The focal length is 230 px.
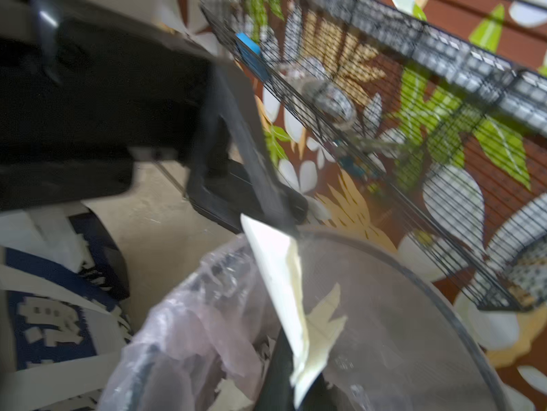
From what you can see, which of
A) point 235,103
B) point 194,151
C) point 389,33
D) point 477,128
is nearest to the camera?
point 235,103

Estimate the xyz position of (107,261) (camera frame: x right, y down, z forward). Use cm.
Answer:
(-22.6, 7.2, 33.8)

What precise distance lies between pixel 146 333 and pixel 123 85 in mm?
124

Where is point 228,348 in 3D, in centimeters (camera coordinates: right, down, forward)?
(-3.1, 9.6, 16.9)

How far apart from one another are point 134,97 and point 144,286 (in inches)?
16.10

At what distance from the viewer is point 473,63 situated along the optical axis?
216 millimetres

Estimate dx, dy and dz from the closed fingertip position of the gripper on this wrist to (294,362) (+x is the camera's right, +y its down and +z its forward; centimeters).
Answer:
(-0.2, -0.5, -2.4)

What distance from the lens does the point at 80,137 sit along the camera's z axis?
0.313 ft

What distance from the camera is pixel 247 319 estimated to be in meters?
0.196

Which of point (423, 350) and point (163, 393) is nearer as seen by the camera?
point (163, 393)

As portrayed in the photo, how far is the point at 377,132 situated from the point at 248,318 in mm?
330

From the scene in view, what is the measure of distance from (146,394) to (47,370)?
102mm

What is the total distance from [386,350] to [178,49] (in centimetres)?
28.8

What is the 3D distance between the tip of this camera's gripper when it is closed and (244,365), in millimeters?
114

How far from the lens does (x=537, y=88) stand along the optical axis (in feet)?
0.602

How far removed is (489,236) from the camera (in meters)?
0.276

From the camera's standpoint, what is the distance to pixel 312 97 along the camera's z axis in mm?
330

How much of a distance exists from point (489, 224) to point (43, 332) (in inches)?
19.21

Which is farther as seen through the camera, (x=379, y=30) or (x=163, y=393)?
(x=379, y=30)

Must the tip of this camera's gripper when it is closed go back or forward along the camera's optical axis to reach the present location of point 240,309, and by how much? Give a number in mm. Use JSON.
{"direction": "forward", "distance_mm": 84}

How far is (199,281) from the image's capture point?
160 millimetres

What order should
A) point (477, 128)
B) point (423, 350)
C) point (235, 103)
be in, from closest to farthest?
point (235, 103) < point (423, 350) < point (477, 128)

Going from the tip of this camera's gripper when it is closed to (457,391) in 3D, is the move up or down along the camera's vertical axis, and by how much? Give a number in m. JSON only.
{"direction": "down", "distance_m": 0.082}

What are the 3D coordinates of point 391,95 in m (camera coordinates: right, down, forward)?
(0.178, -0.154, 0.331)

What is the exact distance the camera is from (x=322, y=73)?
1.426ft

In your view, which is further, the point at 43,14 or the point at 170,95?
the point at 170,95

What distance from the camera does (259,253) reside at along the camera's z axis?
0.319 feet
